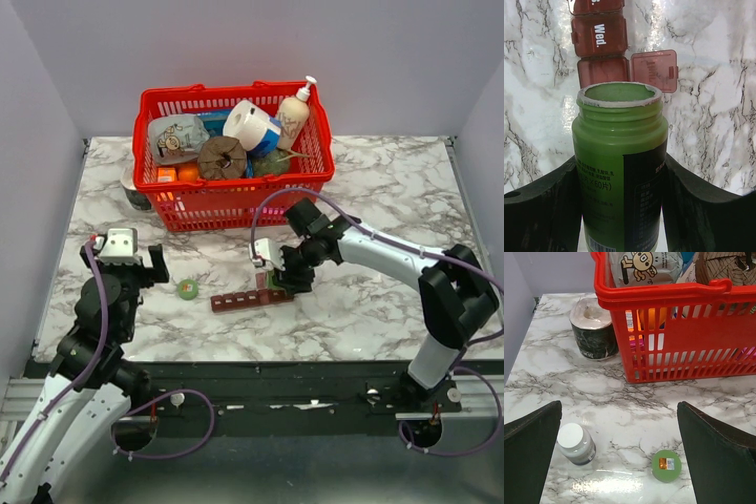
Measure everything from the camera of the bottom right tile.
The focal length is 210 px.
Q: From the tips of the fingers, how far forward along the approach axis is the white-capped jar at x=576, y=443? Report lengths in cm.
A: 3.7 centimetres.
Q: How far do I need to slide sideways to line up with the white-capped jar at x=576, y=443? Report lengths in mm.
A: Left 66 millimetres.
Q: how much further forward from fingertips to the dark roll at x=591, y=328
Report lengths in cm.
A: 26.1 centimetres.
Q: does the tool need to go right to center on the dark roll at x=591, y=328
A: Nope.
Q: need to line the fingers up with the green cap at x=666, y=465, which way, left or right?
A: Right.
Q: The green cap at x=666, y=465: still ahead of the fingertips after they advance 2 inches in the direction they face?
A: Nope.
